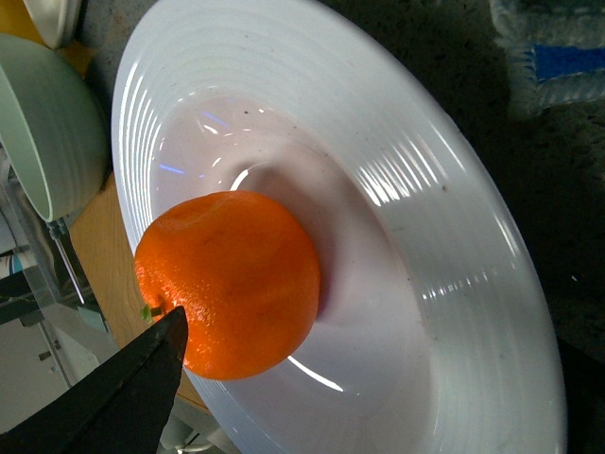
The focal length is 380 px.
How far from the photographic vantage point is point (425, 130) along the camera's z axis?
2.80 inches

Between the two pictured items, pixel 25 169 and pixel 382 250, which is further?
pixel 25 169

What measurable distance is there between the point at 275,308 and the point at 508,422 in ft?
0.236

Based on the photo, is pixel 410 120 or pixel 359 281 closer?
pixel 410 120

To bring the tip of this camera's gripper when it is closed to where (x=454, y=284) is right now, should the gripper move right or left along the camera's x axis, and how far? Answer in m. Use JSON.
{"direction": "right", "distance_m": 0.024}

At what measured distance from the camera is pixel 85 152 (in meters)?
0.258

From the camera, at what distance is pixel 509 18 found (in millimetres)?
67

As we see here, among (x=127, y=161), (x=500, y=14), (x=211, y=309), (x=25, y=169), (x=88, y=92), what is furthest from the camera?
(x=25, y=169)

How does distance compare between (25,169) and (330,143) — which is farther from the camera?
(25,169)

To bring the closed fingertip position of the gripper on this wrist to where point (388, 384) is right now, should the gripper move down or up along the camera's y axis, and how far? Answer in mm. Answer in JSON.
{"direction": "down", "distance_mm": 34}

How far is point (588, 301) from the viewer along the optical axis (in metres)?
0.093

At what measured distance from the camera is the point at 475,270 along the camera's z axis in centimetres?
7.4

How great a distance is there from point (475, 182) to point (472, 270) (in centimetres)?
1.9

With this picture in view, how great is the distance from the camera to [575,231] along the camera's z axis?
0.294 ft

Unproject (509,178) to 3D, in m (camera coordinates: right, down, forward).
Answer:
(0.053, -0.014, 0.096)

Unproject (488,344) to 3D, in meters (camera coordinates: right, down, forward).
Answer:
(0.039, 0.024, 0.078)

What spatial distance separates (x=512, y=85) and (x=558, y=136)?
1.6cm

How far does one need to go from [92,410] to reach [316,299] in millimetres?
92

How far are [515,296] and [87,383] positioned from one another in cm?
8.2

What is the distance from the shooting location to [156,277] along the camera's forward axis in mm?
127

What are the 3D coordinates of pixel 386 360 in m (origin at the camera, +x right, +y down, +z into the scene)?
(0.031, 0.048, 0.139)

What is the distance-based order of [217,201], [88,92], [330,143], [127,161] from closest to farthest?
[330,143] → [217,201] → [127,161] → [88,92]

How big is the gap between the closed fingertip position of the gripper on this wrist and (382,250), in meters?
0.034

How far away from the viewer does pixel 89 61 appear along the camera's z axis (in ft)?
0.895

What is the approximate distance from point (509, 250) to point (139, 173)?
17.1 centimetres

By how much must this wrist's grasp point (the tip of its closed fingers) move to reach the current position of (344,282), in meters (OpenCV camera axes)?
(0.008, -0.003, 0.043)

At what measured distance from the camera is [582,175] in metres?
0.085
